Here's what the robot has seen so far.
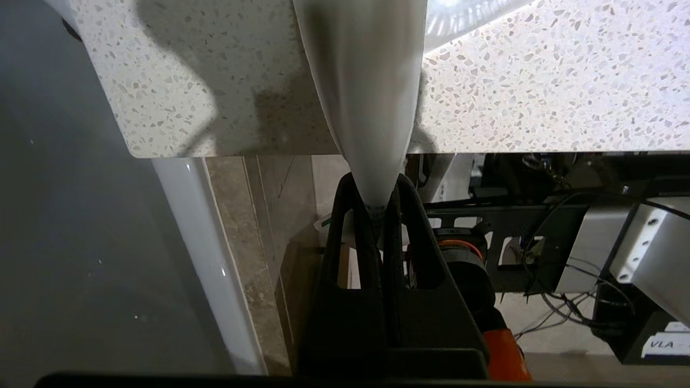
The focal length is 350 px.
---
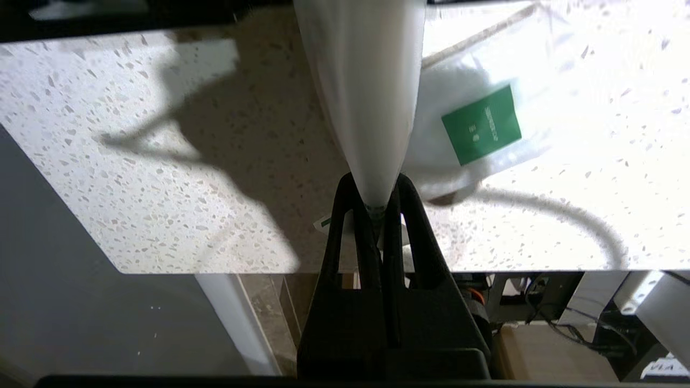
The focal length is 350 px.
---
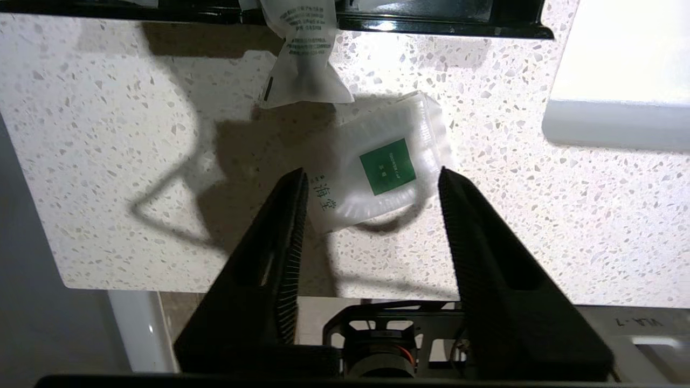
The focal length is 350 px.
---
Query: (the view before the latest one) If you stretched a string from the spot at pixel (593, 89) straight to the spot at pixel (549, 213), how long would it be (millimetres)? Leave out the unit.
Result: 71
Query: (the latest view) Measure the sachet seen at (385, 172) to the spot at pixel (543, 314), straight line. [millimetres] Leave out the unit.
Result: 150
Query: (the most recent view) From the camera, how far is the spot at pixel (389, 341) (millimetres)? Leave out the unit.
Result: 450
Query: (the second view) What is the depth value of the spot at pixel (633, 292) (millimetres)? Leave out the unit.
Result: 441
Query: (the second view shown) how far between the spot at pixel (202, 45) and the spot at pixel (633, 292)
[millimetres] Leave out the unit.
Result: 549
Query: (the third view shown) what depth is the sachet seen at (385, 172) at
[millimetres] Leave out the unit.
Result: 215
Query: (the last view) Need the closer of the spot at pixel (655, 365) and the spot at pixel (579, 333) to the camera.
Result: spot at pixel (579, 333)
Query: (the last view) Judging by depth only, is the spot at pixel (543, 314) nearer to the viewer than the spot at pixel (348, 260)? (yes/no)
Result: yes
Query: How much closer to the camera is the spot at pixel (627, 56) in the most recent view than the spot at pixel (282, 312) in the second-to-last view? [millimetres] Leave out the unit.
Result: 544
